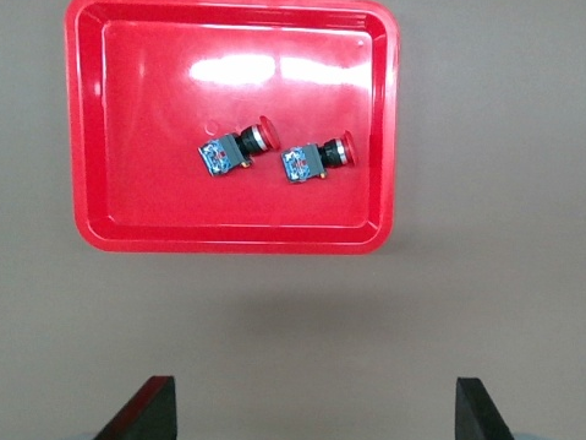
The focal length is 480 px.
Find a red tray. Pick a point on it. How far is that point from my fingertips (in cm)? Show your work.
Where the fingertips would meet: pixel (317, 387), depth ~ 16.4 cm
Red tray: pixel (174, 70), depth ~ 50.1 cm
Forward = object depth - fingertip depth = 50.1 - 16.4 = 33.7 cm
Right of the fingertips ~ -17.3 cm
Down from the fingertips ~ -20.8 cm
Straight-line distance = sqrt(forward**2 + right**2 + down**2) = sqrt(33.7**2 + (-17.3)**2 + (-20.8)**2) = 43.2 cm
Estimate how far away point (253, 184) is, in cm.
52.3
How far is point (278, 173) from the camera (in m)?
0.523
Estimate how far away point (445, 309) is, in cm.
56.0
